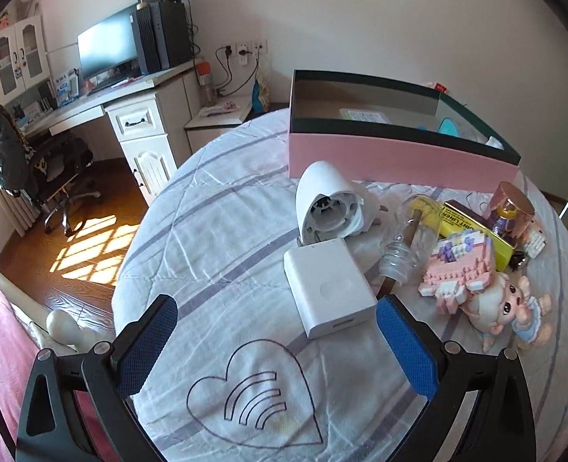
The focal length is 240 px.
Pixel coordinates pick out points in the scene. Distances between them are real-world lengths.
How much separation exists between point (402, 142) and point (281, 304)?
0.164 metres

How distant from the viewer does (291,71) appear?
109.2 cm

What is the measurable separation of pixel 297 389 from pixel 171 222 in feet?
0.487

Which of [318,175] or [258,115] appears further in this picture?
[258,115]

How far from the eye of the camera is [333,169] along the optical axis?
0.488 ft

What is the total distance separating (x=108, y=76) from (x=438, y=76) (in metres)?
2.040

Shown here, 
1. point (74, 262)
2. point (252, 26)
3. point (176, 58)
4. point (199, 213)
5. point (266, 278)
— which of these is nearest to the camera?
point (266, 278)

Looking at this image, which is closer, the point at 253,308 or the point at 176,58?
the point at 253,308

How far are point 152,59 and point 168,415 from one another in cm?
123.0

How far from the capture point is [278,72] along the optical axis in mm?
1103

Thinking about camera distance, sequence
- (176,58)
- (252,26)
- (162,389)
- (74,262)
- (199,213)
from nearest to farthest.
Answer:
(162,389), (199,213), (176,58), (252,26), (74,262)

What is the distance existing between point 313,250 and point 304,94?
323 mm

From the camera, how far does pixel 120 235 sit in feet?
3.673

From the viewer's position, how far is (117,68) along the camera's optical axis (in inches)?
37.56

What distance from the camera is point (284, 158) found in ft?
0.773

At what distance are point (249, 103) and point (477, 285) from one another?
1233 mm

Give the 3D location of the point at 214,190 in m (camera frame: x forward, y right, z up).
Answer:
(0.200, -0.060, 0.035)

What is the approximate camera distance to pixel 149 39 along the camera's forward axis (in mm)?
684

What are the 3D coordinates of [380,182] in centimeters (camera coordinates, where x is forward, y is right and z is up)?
(21.3, 9.2, 4.5)

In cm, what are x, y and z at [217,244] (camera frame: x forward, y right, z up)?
(16.1, -4.5, -0.9)

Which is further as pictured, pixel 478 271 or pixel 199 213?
pixel 199 213

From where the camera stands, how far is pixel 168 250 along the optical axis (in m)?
0.158

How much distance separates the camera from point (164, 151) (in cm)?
93.2
